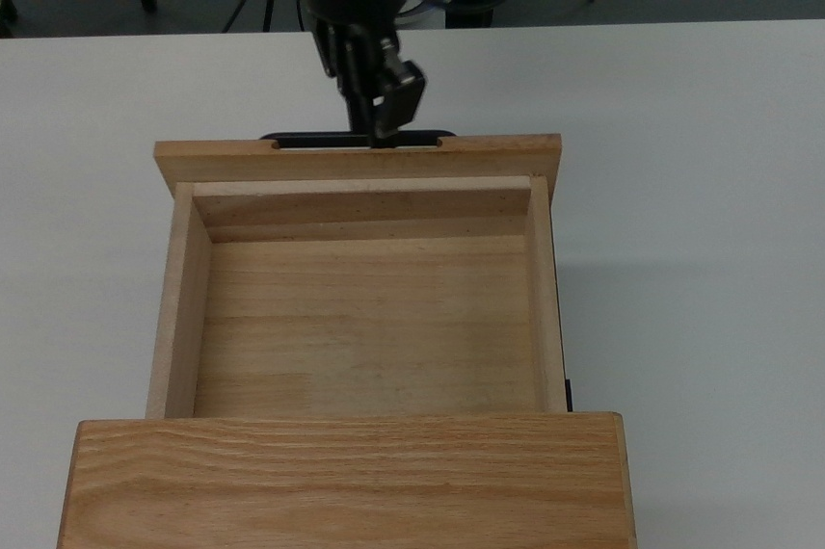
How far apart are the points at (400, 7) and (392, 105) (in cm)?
6.5
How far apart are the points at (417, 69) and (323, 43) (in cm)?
11.4
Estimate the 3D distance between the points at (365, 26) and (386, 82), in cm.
3.9
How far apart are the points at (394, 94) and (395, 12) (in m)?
0.054
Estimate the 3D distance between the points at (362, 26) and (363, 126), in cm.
12.3
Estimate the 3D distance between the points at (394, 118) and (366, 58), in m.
0.048
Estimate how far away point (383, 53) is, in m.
0.591
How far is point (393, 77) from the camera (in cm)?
58.7
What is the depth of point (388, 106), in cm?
60.8
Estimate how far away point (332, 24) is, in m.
0.615
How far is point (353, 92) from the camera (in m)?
0.675
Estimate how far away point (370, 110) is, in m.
0.641
